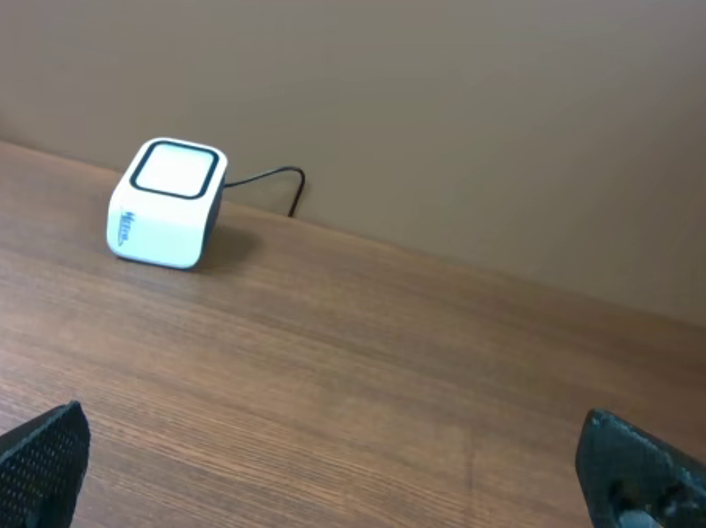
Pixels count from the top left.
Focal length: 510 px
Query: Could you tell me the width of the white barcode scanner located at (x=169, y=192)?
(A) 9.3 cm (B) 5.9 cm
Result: A
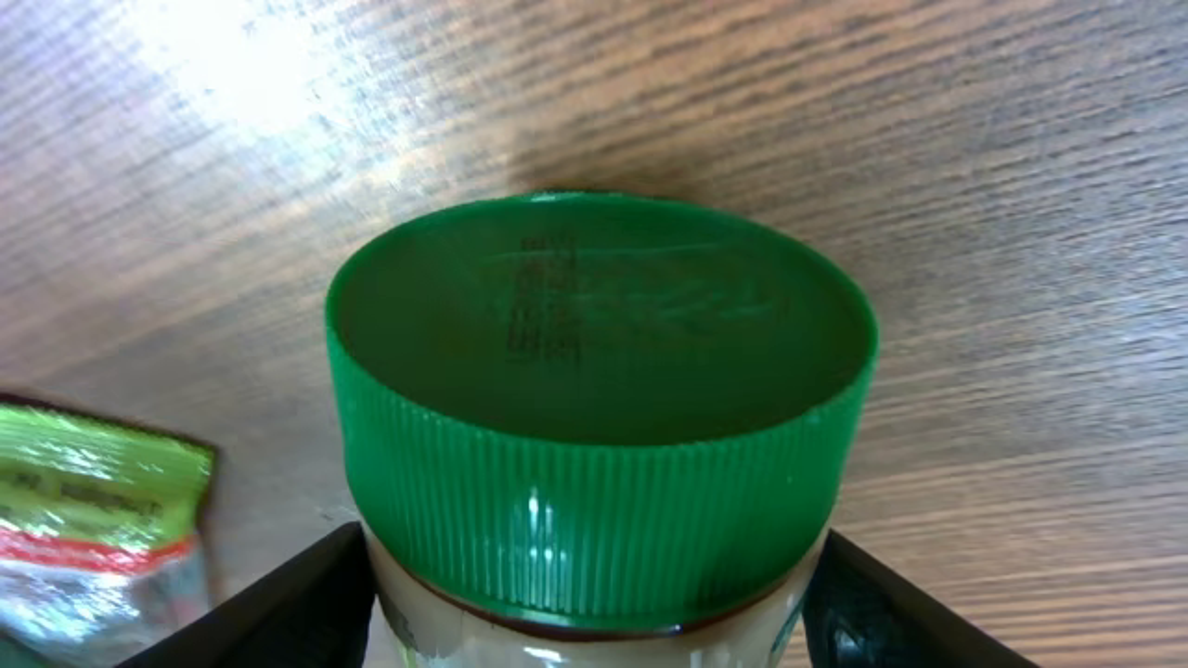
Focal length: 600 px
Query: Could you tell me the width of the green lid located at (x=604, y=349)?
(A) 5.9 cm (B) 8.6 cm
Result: A
